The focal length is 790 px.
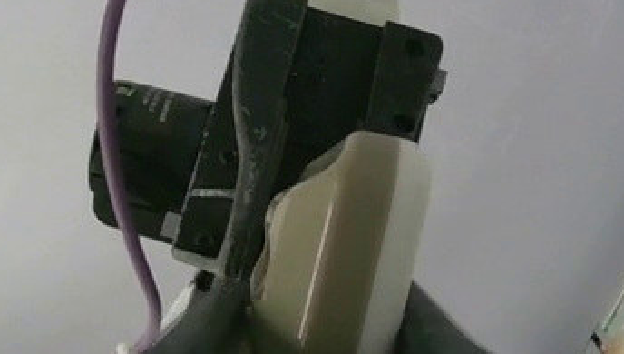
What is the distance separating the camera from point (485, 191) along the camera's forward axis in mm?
811

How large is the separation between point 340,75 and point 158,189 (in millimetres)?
116

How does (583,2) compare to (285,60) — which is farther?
(583,2)

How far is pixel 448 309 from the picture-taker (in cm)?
85.3

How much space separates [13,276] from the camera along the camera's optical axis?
83.0cm

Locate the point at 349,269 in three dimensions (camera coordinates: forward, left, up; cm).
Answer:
(11.2, -0.5, -1.3)

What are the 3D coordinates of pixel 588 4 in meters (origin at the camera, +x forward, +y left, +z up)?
(0.754, -0.266, 0.166)

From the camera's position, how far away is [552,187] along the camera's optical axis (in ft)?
2.663

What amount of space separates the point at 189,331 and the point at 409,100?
173 millimetres

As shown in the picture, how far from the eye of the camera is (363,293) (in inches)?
4.41

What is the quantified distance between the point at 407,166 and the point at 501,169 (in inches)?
28.10

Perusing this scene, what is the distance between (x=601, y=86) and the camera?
0.780m

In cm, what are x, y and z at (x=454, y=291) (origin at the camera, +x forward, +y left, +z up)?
(84.6, -15.4, -12.4)

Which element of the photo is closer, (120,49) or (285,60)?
(285,60)

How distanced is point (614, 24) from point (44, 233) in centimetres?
61.0

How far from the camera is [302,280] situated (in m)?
0.114

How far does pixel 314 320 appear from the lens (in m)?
0.112

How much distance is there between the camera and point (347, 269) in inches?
4.41

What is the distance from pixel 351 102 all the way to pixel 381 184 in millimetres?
176

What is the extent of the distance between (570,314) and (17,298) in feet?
1.970
